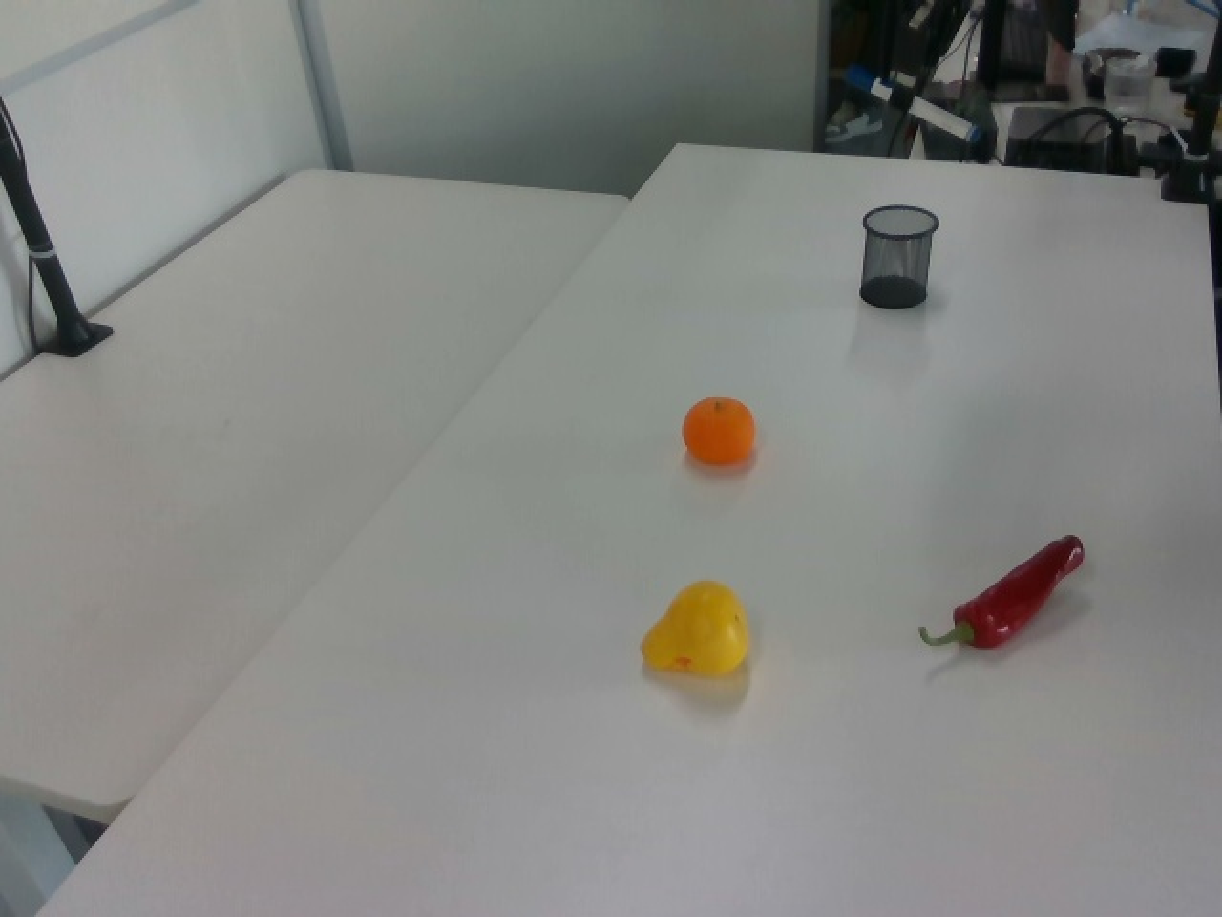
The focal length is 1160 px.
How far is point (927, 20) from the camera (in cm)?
102.7
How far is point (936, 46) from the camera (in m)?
1.06
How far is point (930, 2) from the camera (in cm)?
103.2
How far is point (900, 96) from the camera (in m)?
1.11
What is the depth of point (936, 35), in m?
1.06
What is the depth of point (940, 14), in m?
1.03
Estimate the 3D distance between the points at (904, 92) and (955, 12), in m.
0.09
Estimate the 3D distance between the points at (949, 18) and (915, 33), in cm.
4.6
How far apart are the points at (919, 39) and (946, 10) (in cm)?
4.0
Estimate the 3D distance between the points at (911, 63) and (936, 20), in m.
0.04
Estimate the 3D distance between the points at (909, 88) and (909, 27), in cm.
7.8
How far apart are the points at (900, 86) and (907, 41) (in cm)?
6.5
